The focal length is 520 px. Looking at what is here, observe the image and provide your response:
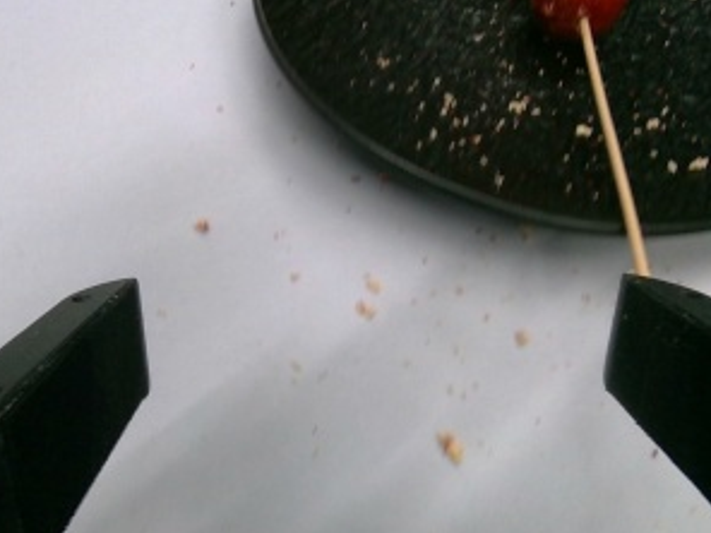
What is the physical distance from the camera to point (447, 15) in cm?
19.6

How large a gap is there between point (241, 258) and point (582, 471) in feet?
0.345

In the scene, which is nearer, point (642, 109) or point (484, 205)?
point (484, 205)

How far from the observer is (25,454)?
0.193ft

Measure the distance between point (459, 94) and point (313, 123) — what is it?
0.162 feet

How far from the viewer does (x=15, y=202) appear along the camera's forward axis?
0.496 ft

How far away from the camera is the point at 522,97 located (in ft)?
0.585

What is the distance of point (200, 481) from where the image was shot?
0.395 ft

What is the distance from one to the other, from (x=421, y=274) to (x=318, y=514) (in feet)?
0.229

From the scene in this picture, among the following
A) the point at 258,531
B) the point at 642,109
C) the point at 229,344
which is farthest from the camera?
the point at 642,109

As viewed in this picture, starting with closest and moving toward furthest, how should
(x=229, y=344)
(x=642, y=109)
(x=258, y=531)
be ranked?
1. (x=258, y=531)
2. (x=229, y=344)
3. (x=642, y=109)

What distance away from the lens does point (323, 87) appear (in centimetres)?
15.5

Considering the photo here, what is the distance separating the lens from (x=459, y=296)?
0.151 m

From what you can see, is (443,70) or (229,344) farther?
(443,70)

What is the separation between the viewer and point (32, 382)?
6.0 centimetres

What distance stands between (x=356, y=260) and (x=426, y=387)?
0.135 feet

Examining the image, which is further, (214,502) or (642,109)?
(642,109)

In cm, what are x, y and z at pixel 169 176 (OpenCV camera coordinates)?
(-5.9, -2.8, 16.1)

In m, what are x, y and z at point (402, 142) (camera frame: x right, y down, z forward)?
(0.013, -0.035, 0.149)

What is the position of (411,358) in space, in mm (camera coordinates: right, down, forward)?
(15, 25, 140)

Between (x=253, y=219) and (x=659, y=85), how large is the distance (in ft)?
0.485

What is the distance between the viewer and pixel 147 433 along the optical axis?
0.124m

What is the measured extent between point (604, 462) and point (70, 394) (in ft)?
0.403
